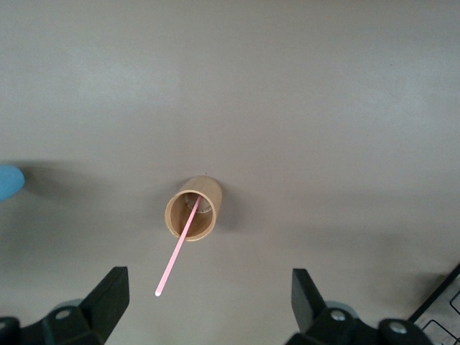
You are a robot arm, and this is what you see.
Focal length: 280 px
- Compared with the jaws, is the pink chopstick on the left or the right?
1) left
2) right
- 1
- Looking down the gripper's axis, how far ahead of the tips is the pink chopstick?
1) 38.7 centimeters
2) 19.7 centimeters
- 2
